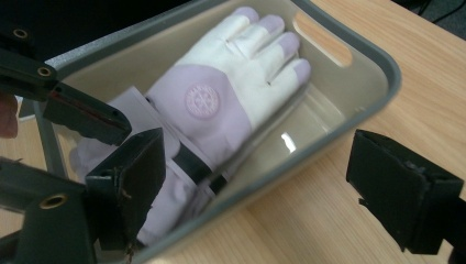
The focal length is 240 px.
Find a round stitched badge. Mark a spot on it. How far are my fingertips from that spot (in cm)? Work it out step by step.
Where the fingertips would meet: at (251, 145), depth ≈ 11.2 cm
Round stitched badge: at (201, 98), depth ≈ 20.1 cm
Forward = object depth − fingertip depth = 20.1 − 11.2 = 8.9 cm
Right of the fingertips ≈ -3.5 cm
Down from the fingertips ≈ -3.4 cm
Straight-line distance = √(forward² + right² + down²) = √(8.9² + (-3.5)² + (-3.4)²) = 10.1 cm
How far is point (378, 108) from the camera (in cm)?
17.4
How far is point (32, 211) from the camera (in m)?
0.056
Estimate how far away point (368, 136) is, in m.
0.084
